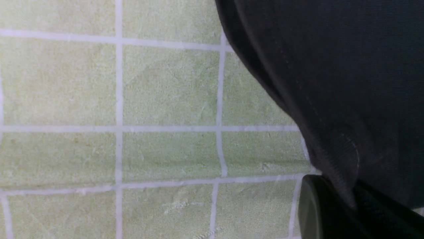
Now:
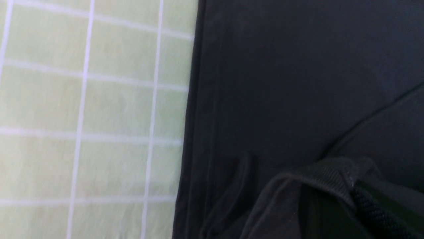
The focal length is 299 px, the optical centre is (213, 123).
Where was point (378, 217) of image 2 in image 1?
on the gripper
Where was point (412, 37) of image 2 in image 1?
out of view
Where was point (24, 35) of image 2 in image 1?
out of view
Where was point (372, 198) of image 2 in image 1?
on the gripper
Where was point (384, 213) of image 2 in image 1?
on the gripper
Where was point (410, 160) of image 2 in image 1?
out of view
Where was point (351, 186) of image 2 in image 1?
on the gripper
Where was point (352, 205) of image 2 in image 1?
on the gripper
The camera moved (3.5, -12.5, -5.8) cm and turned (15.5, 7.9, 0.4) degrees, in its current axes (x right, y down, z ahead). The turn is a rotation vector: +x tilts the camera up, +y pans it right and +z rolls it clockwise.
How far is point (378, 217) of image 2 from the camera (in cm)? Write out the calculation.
Match in image 1: it moves with the camera, so can't triangulate
Estimated depth ≈ 8.8 cm
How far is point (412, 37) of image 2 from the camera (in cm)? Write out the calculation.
Match in image 1: out of view, so can't triangulate
Estimated depth ≈ 31.3 cm
